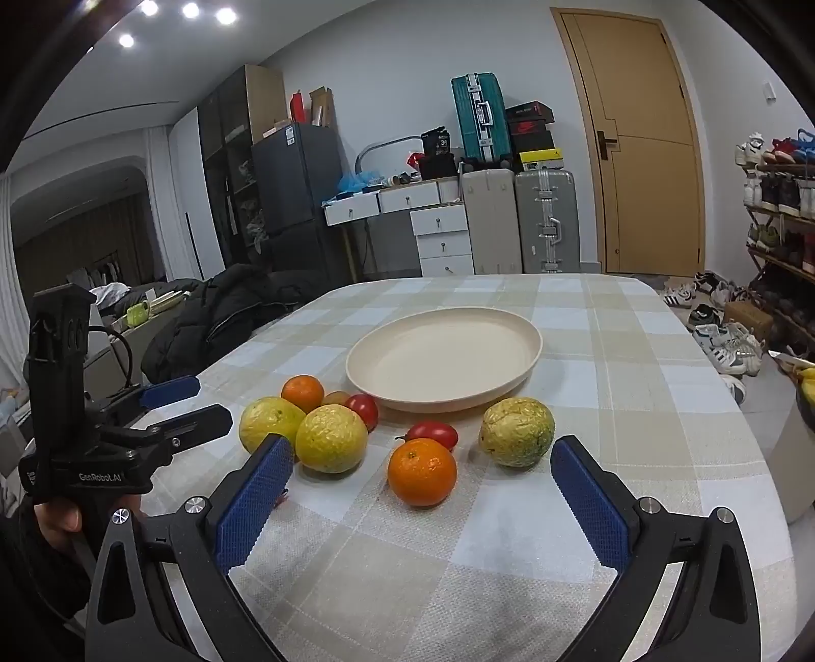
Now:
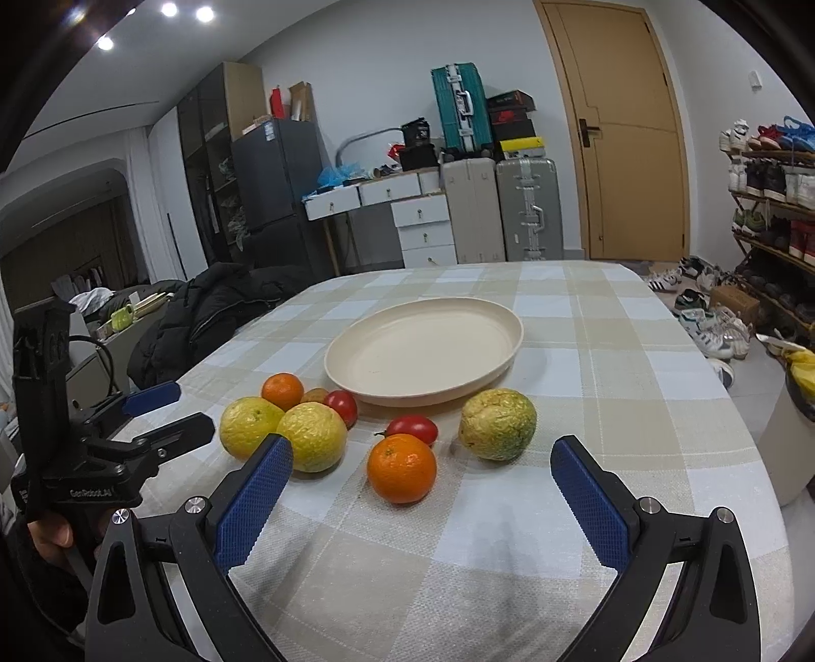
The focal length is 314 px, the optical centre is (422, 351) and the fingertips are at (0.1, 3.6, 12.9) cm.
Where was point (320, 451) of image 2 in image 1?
[342, 453]
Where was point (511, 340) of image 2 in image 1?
[530, 350]
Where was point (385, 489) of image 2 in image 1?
[404, 492]
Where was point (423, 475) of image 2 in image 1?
[442, 480]
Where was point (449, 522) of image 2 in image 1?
[466, 526]
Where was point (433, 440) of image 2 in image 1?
[453, 445]
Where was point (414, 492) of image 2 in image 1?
[433, 495]
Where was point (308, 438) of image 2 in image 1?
[331, 440]
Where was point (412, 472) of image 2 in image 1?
[433, 476]
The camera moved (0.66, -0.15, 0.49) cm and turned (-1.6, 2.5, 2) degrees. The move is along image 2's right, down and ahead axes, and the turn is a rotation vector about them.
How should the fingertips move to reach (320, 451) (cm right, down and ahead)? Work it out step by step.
In image 1: (342, 453)
Lens distortion: too large to triangulate
Depth by eye ~ 18.7 cm
Right of the camera ~ -6.5 cm
Down from the camera ~ 6.5 cm
Offset = (right, down, depth) - fingertips = (-6.5, 6.5, 18.7) - (0.1, 3.6, 12.9) = (-6.6, 2.9, 5.8) cm
Between the fingers? no
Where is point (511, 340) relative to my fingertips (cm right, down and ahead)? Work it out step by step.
In image 1: (530, 350)
Lens distortion: small
With the camera's turn undone = (530, 350) rotated by (1.6, -2.5, -2) degrees = (515, 338)
Shift in x = 515 - 511 = 4 px, too small to triangulate
Depth by eye ~ 29.6 cm
Right of the camera ~ 8.7 cm
Down from the camera ~ -1.1 cm
Offset = (right, down, depth) - fingertips = (8.7, -1.1, 29.6) - (0.1, 3.6, 12.9) = (8.6, -4.7, 16.7) cm
Between the fingers? no
